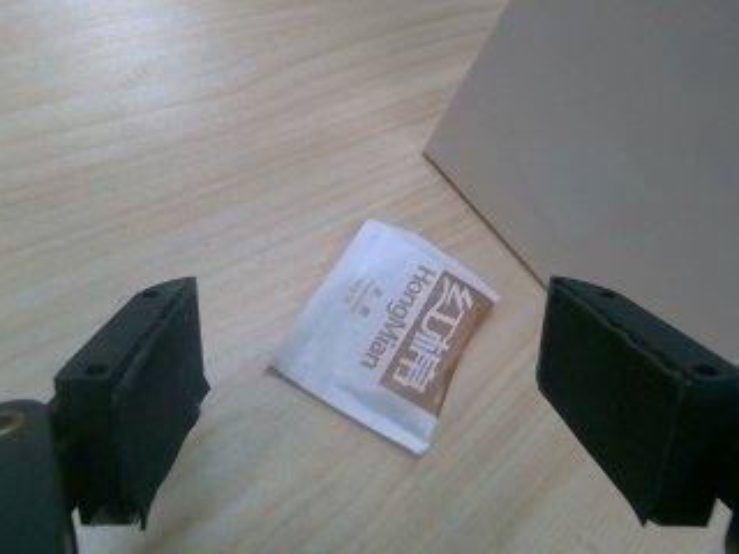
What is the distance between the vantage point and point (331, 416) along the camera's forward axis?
0.137 meters

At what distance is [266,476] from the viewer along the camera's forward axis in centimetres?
12.4

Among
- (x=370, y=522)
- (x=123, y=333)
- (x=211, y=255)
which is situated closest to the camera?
(x=123, y=333)

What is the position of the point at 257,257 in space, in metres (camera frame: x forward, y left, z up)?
(0.154, 0.035, 0.006)

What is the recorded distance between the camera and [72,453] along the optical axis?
0.062 m

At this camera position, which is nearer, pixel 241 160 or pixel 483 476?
pixel 483 476

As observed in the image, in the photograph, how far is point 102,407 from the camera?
0.206ft

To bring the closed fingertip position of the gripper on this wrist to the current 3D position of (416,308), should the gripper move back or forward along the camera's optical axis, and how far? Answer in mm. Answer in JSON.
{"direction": "forward", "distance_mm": 44}

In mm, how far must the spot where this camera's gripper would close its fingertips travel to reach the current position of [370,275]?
46

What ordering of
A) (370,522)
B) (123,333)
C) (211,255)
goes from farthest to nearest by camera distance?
(211,255) → (370,522) → (123,333)

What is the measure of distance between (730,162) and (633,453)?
0.288ft

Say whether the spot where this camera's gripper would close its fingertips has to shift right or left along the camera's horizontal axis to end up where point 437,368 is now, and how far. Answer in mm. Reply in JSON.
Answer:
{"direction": "right", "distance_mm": 21}

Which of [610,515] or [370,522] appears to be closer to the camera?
[370,522]

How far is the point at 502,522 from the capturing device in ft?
0.456

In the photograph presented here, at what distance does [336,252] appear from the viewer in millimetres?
165

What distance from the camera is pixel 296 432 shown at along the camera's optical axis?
13.2 cm

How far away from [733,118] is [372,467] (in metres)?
0.121

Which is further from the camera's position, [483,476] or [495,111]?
[495,111]

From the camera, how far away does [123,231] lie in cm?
14.3

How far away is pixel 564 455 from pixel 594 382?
3.22 inches

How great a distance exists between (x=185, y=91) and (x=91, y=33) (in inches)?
1.68

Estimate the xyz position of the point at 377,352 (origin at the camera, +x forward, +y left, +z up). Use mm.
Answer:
(149, -2, -22)

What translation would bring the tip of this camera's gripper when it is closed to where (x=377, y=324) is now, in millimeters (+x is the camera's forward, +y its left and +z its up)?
(39, -4, -7)

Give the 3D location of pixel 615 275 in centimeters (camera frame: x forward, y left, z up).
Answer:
(16.3, -7.6, 0.0)

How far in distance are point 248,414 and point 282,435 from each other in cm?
1.1

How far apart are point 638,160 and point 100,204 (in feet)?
0.508

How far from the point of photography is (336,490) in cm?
12.8
